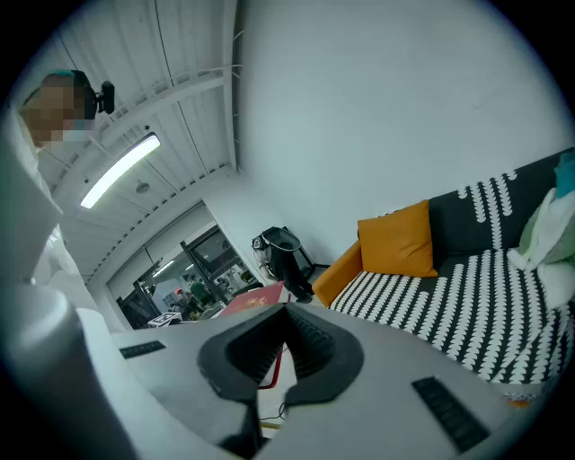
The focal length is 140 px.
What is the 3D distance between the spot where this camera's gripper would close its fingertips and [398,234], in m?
0.75

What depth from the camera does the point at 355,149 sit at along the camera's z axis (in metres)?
0.76

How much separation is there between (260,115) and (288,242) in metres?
1.46

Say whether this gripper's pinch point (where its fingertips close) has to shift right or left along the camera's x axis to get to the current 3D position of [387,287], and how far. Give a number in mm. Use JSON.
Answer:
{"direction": "right", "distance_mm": 542}

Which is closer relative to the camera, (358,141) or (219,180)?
(358,141)

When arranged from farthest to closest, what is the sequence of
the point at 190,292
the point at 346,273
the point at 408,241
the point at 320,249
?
the point at 190,292 > the point at 320,249 > the point at 346,273 > the point at 408,241

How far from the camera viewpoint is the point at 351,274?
928 mm

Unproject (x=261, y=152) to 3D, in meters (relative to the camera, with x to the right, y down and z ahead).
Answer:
(-0.342, -1.039, 1.614)

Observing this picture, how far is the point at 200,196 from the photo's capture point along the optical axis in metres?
2.31

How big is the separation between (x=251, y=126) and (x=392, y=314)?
2.17 meters

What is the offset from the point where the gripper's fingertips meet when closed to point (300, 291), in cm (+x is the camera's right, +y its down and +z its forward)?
(16.7, 71.7, 155.8)

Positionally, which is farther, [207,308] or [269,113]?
[207,308]

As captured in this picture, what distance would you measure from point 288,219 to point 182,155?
77.08 inches

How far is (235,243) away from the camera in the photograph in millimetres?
2384

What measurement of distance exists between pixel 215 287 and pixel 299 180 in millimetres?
2445

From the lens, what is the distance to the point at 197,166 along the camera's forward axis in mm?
2003

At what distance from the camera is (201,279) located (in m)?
2.44

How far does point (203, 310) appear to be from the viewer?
94.89 inches

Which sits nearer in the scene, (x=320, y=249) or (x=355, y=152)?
(x=355, y=152)

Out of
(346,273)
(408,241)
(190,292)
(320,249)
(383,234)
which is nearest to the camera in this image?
(408,241)

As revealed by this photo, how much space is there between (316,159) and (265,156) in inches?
33.50

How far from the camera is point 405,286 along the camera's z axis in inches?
20.46

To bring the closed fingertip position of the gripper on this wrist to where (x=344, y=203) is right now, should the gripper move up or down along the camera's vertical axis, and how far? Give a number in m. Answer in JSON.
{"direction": "up", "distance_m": 0.299}

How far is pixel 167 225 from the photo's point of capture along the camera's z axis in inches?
86.18

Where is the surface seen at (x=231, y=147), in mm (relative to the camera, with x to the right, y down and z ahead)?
(-931, -1380, 1934)

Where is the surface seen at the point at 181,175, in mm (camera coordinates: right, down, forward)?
(-1830, -969, 1902)

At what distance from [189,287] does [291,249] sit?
248.1 centimetres
